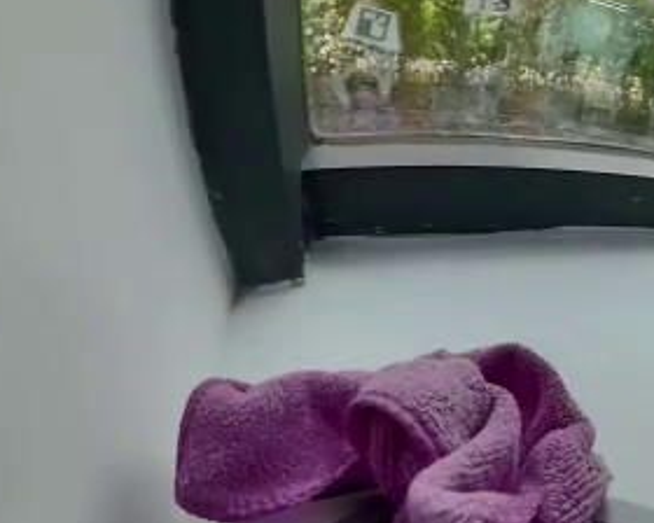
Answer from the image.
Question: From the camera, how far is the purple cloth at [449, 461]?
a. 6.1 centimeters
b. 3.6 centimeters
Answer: a

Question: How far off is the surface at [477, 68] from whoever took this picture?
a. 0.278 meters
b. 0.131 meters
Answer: a

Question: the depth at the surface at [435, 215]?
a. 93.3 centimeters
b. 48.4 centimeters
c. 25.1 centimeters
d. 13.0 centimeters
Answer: c

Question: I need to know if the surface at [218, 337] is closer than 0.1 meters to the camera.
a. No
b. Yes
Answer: a

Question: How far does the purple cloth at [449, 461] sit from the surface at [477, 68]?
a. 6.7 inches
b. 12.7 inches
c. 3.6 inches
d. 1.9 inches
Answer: b

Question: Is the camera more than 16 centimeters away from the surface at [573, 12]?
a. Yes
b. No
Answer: a

